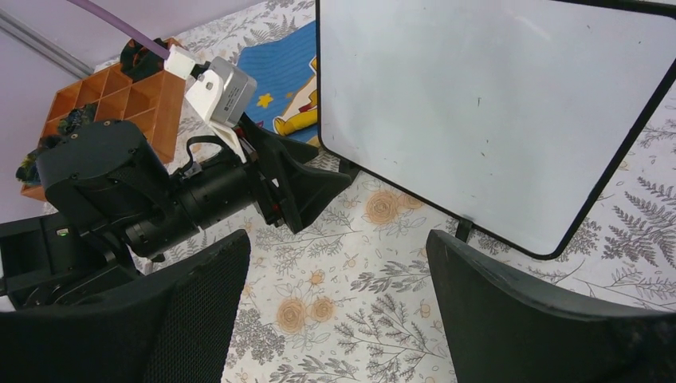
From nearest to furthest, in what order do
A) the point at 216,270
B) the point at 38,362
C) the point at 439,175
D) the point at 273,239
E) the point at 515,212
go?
1. the point at 38,362
2. the point at 216,270
3. the point at 515,212
4. the point at 439,175
5. the point at 273,239

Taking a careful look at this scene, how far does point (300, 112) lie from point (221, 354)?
1.390ft

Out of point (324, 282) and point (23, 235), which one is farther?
point (324, 282)

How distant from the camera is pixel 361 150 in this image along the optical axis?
40.8 cm

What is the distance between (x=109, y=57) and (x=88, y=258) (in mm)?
793

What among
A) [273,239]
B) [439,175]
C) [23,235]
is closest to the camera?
[23,235]

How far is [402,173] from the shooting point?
383 mm

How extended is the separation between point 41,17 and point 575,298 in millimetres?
1046

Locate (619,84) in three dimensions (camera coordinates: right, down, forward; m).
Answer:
(0.178, -0.071, 0.218)

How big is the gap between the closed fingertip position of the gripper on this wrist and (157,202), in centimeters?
17.6

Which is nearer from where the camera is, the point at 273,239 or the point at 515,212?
the point at 515,212

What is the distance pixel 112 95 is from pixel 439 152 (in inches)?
26.36

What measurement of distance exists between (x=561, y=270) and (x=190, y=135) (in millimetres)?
587

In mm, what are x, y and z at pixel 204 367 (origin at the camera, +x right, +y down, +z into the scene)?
(-40, 51, 100)

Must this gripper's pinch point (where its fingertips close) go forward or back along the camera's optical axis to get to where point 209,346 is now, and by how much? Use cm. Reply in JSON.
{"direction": "back", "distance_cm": 4.6}

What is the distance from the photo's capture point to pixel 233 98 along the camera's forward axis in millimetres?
258

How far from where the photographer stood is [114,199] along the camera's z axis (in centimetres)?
23.8

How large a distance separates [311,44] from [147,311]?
0.561 m

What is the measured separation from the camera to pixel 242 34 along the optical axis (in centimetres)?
66.7

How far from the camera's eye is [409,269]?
0.386 meters

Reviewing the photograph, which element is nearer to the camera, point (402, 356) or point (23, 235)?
point (23, 235)

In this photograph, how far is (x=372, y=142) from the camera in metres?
0.390

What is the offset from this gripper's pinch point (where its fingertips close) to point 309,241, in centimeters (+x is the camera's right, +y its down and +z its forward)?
(-4.0, 4.1, 29.6)

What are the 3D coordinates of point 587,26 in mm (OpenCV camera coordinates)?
(156, -107, 216)

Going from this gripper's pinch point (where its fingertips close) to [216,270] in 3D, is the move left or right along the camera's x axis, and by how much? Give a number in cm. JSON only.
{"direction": "left", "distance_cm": 3.9}

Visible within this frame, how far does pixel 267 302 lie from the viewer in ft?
1.434

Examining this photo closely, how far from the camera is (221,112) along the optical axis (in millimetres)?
258
